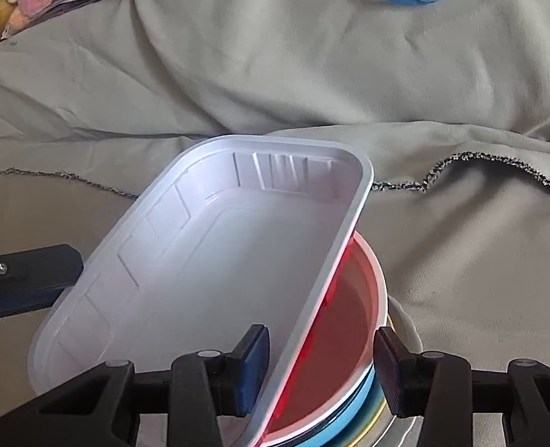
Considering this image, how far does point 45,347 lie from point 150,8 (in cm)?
55.4

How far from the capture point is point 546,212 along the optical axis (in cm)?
35.2

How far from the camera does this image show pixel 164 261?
7.50 inches

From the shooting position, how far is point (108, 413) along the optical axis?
69mm

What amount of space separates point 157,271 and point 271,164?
75 mm

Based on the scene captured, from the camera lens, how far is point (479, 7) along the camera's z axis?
375mm

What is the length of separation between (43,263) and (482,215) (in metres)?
0.361

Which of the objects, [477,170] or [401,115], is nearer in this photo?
[477,170]

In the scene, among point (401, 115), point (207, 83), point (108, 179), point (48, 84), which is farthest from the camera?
point (48, 84)

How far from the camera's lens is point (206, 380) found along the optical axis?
83 mm

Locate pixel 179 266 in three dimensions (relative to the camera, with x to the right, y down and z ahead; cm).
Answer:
(-4.4, 2.0, 19.1)

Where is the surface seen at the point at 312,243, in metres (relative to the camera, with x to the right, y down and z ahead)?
(0.016, 0.009, 0.186)

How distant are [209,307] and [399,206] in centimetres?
28.2

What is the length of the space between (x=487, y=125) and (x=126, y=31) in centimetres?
55.2

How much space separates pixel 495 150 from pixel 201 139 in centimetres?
42.0

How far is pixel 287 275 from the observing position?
181 mm

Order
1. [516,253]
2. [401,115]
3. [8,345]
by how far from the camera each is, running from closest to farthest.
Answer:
[516,253], [8,345], [401,115]

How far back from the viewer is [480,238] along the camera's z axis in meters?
0.347

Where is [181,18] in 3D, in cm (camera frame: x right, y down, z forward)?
(-13.5, -28.3, 52.3)

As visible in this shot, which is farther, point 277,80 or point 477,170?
point 277,80

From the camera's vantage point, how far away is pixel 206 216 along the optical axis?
209 mm

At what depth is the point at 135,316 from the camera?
0.175m

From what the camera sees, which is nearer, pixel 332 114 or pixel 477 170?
pixel 477 170
